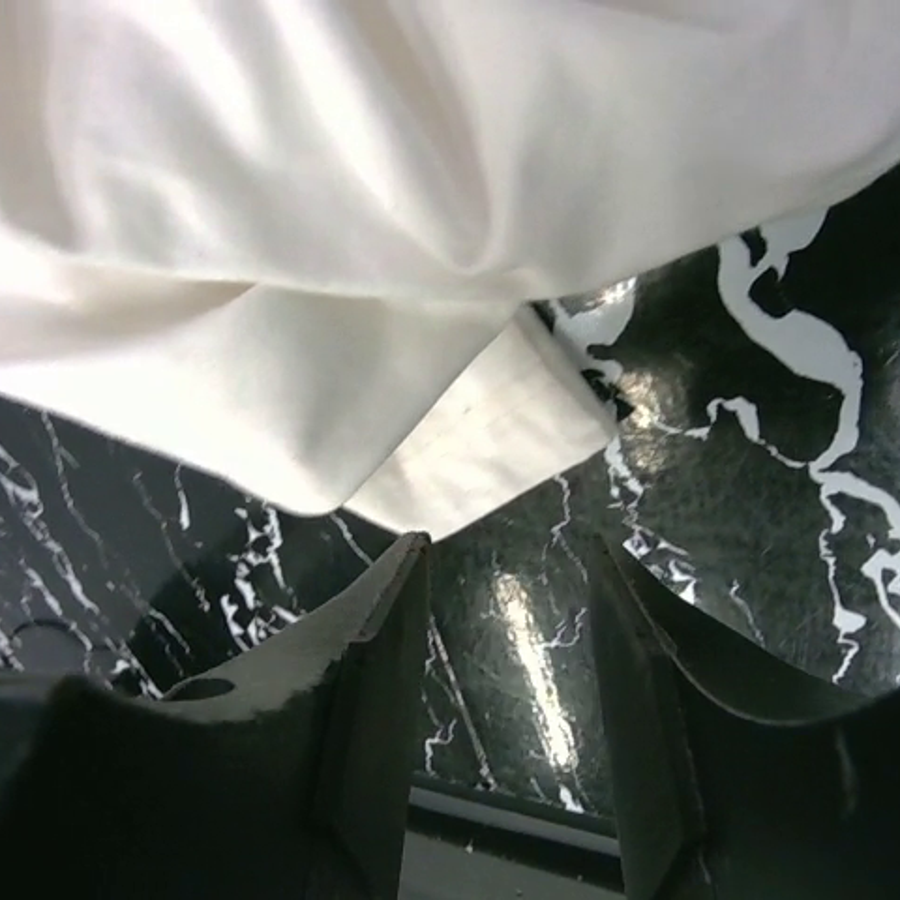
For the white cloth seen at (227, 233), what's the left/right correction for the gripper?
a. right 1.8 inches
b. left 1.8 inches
b
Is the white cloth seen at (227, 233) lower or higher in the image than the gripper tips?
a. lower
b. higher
b
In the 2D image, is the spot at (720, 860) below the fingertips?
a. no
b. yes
b
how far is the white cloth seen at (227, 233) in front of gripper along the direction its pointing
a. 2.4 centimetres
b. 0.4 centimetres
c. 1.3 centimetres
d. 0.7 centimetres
a
